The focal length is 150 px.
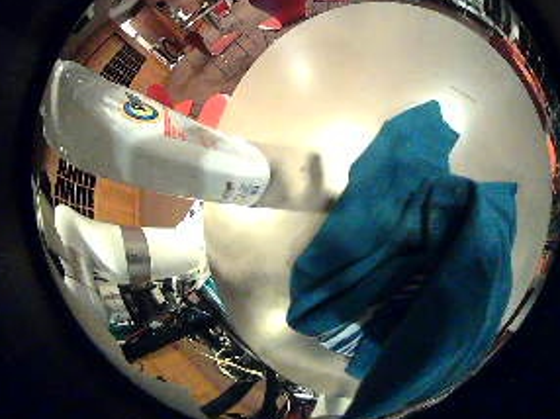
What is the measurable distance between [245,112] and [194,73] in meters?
3.240

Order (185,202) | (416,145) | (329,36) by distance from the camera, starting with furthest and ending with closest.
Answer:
(185,202)
(329,36)
(416,145)

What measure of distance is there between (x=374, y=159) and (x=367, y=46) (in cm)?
22.9

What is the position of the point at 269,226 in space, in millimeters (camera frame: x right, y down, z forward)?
(-12, 19, 171)

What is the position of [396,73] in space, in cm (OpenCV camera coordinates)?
(15.8, -17.6, 10.1)

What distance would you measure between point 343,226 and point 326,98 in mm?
157

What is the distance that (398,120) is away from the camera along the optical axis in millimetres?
92

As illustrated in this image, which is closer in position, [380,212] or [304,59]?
[380,212]

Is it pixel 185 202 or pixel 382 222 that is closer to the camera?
pixel 382 222

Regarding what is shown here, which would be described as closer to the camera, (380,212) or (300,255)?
(380,212)

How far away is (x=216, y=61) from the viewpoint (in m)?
1.336

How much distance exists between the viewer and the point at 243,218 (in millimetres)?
186

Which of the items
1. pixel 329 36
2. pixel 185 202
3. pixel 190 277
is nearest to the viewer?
pixel 329 36

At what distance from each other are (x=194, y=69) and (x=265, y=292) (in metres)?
3.660

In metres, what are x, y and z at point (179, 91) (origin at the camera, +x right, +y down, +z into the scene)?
(-2.044, -2.023, 1.887)

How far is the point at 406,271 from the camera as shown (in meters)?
0.069

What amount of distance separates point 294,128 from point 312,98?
0.165 feet

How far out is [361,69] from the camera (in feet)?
0.402

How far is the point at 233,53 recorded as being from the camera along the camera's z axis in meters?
1.330

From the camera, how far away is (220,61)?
1.367 metres

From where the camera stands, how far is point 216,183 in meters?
0.115

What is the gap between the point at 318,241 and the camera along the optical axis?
128 millimetres

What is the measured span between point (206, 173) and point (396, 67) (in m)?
0.275
